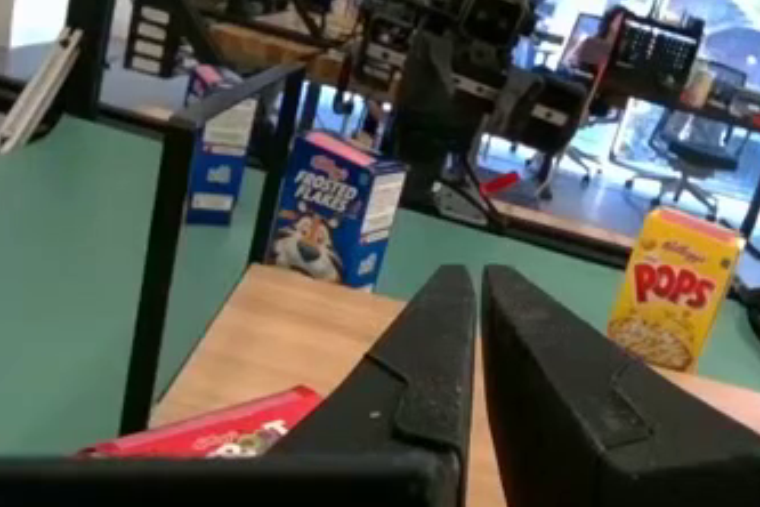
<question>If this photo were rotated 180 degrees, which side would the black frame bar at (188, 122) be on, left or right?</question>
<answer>Right</answer>
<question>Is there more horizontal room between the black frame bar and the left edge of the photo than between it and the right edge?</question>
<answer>No</answer>
